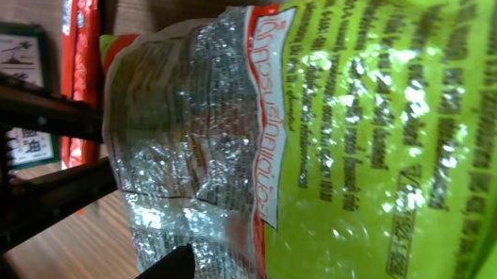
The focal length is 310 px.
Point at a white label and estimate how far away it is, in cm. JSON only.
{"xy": [273, 25], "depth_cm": 7.8}
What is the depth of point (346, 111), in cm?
6.7
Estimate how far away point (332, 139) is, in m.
0.07
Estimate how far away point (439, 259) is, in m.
0.06
